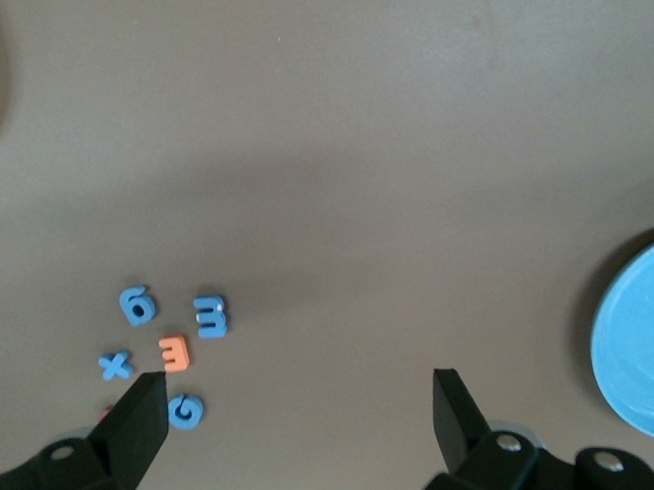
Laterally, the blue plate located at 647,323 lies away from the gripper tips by 281 mm to the right.
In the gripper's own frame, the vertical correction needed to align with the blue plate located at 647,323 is 57 mm down.
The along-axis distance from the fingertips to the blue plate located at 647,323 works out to 206 mm.
